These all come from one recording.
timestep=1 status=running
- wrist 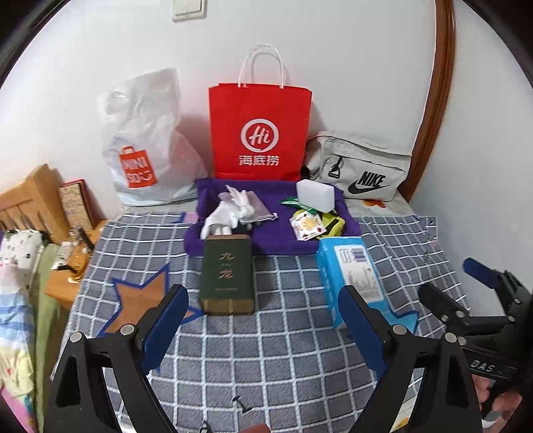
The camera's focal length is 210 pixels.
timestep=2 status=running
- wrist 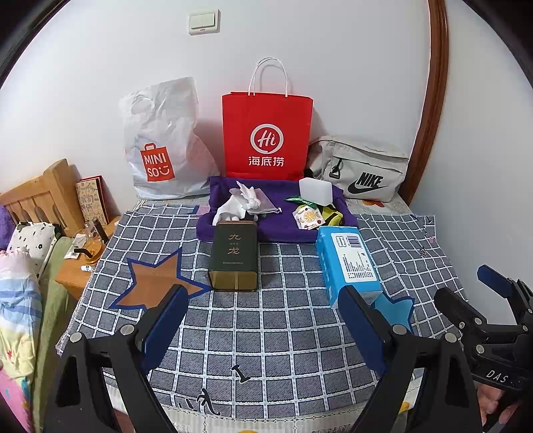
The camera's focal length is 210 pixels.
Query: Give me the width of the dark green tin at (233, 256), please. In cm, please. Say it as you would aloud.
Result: eight centimetres
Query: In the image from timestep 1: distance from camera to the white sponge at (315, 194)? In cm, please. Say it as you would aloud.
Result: forty centimetres
